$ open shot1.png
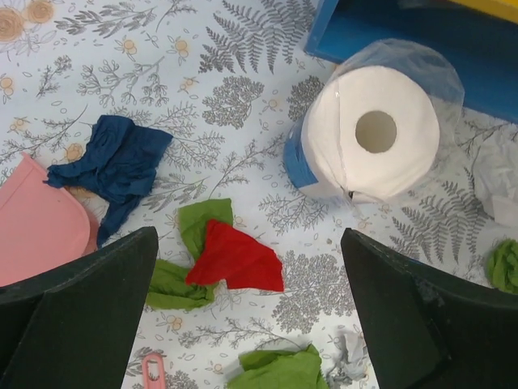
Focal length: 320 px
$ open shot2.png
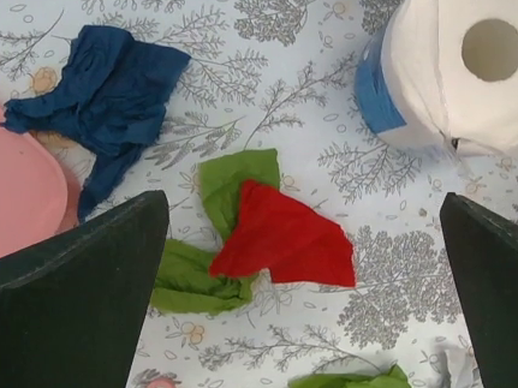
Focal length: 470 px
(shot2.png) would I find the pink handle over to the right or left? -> Left.
